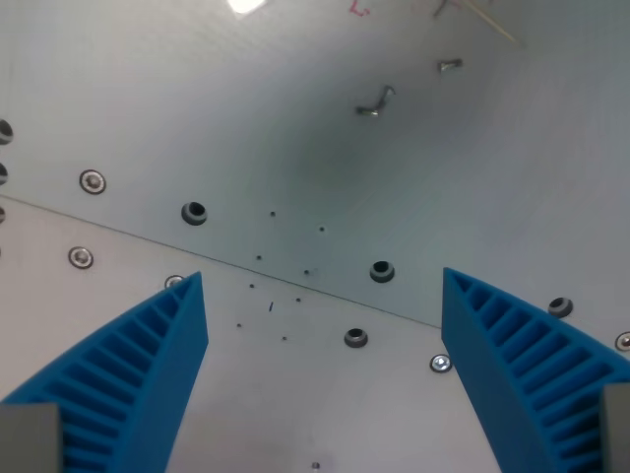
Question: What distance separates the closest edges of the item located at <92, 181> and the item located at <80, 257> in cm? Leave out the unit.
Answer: 4.3

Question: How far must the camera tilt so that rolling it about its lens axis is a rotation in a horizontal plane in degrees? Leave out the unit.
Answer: 24

